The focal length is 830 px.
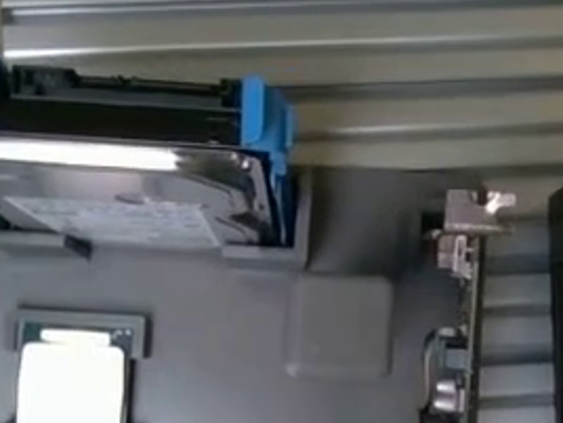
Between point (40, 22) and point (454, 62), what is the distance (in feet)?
0.607

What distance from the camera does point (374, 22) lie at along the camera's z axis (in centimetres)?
38.5

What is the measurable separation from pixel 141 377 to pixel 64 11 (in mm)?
166

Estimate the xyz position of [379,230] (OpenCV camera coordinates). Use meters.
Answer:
(0.043, 0.009, 0.360)

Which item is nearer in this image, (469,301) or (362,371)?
(362,371)

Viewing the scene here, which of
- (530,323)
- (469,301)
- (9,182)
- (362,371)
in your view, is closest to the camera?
(362,371)

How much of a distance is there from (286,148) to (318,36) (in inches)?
6.91

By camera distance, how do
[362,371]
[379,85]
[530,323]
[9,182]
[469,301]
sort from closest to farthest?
[362,371] → [9,182] → [469,301] → [530,323] → [379,85]

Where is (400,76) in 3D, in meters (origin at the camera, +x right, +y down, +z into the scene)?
(0.054, -0.059, 0.380)

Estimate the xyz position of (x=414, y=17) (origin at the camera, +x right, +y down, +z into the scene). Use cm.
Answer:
(6.1, -8.6, 38.5)

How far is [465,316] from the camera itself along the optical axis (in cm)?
27.9

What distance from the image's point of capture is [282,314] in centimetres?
35.5

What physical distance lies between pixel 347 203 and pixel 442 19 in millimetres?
95

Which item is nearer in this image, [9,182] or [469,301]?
[9,182]

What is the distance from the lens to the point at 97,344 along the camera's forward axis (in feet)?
1.124

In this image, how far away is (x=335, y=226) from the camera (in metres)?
0.361

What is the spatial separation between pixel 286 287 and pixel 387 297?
14.3 centimetres

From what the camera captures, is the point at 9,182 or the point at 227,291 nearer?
the point at 9,182

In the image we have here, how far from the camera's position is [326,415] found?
13.65 inches

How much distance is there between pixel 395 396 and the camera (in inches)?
13.66

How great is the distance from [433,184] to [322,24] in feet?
0.289

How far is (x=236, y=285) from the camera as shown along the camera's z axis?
1.173 ft

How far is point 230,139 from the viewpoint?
0.706 ft
